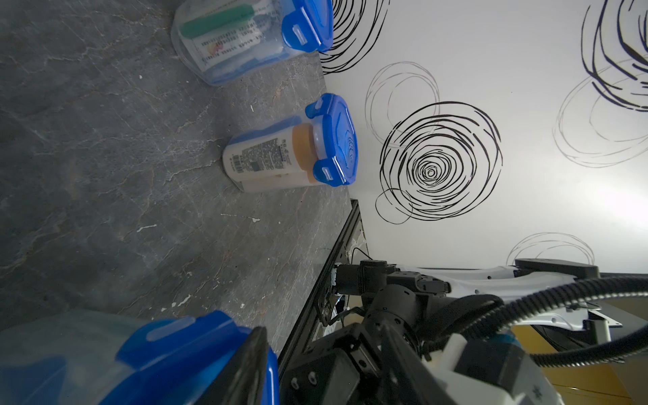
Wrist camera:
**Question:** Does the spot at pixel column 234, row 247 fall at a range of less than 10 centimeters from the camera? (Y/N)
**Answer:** N

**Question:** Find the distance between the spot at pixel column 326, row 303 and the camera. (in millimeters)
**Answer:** Maybe 471 millimeters.

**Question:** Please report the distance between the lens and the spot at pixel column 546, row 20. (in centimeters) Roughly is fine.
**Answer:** Around 46 centimeters.

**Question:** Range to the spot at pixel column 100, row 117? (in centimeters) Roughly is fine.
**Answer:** The camera is 17 centimeters from the spot at pixel column 100, row 117.

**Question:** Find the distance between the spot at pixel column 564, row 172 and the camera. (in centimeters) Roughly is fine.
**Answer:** Around 55 centimeters.

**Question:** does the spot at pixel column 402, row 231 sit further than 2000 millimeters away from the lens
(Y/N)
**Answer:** N

